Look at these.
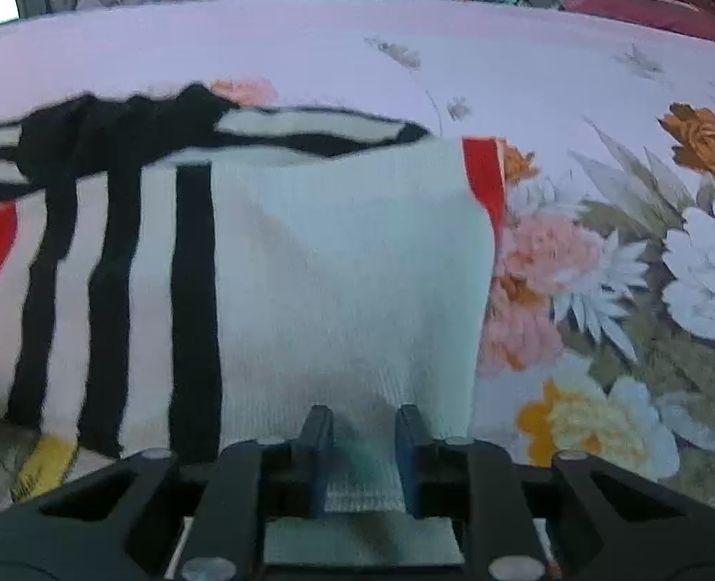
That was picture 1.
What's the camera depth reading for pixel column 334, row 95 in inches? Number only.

12.9

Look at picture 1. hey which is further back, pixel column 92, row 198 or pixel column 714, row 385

pixel column 92, row 198

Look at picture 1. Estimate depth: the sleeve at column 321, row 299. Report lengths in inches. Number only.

7.7

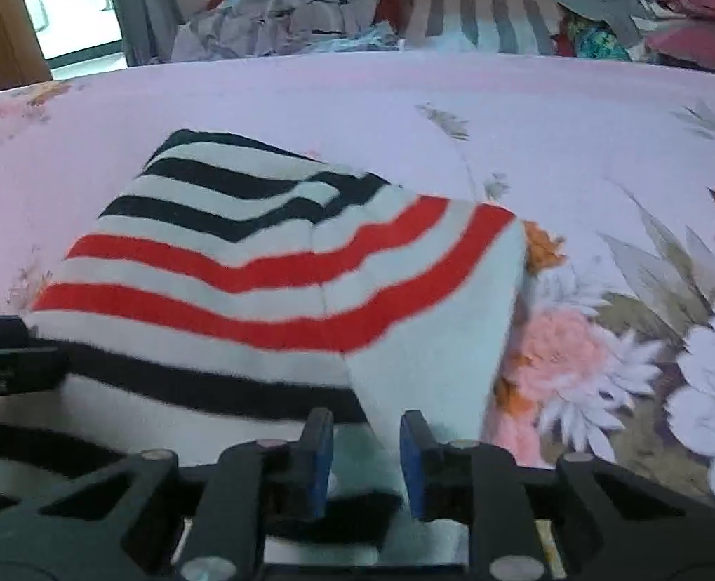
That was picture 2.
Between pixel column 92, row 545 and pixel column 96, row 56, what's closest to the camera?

pixel column 92, row 545

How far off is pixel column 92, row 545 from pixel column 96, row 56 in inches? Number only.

141.4

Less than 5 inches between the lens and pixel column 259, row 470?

Yes.

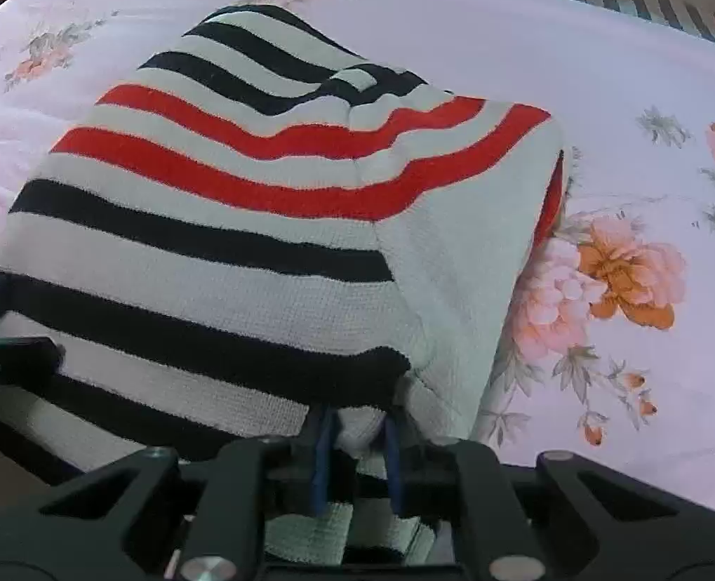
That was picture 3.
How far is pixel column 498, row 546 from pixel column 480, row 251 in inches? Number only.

5.5

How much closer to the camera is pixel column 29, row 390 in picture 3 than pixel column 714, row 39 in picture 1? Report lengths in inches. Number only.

23.2

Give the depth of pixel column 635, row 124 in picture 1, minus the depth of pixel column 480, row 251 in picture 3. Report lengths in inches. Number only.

5.3

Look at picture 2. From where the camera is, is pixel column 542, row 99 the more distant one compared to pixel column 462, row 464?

Yes.

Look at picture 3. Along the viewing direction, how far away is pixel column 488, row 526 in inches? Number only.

2.6

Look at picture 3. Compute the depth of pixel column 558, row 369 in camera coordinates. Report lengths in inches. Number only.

7.4

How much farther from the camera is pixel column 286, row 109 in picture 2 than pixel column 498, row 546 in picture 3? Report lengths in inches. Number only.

14.6

